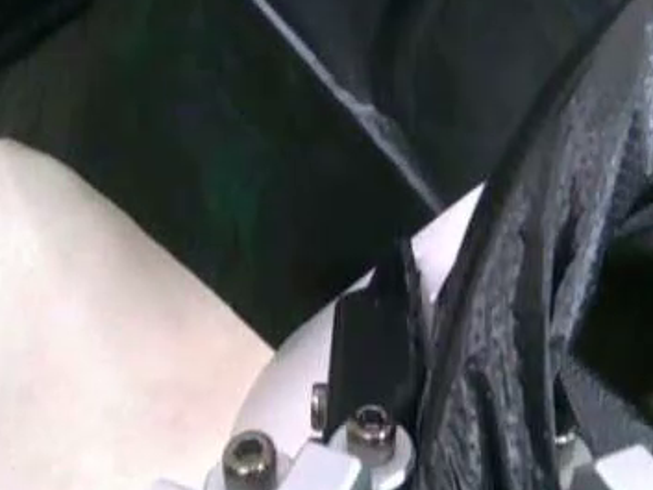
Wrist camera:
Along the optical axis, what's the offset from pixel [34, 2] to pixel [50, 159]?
4.7 inches behind.

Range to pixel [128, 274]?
That's 14.5 inches.

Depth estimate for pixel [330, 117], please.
Estimated at 11.9 inches.

